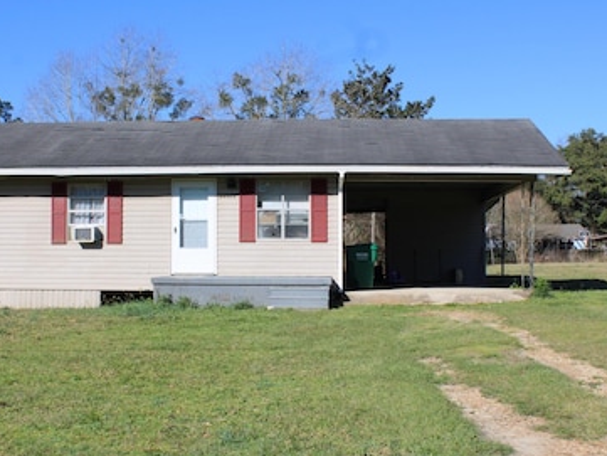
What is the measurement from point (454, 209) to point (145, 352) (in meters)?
11.9

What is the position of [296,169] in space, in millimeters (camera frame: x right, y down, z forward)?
(-131, -1082, 14136)

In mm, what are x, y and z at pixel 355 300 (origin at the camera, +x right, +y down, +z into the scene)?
(976, 1367, 14391)

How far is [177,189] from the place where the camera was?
14.8 m

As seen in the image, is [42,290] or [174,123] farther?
[174,123]

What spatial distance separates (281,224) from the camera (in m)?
14.7

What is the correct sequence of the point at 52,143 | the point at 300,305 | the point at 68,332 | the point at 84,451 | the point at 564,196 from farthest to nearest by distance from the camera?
the point at 564,196, the point at 52,143, the point at 300,305, the point at 68,332, the point at 84,451

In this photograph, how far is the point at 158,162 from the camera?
14426mm

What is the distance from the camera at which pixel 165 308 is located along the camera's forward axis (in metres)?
13.4

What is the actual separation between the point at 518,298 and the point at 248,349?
705 cm

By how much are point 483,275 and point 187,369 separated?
41.7 ft

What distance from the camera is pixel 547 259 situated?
4513 centimetres

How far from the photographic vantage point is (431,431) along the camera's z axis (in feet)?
16.6

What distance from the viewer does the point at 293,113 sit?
3715 centimetres

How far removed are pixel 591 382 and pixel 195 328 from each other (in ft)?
19.0

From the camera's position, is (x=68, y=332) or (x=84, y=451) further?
(x=68, y=332)

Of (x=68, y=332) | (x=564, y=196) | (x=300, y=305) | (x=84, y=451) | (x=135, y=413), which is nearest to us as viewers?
(x=84, y=451)

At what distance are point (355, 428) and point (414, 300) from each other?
9.18m

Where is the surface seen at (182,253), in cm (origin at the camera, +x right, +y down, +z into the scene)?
(-236, 49, 1474)

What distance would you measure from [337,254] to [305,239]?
2.22 ft

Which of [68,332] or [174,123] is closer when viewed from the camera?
[68,332]

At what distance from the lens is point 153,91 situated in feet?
125

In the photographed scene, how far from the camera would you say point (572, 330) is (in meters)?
10.2
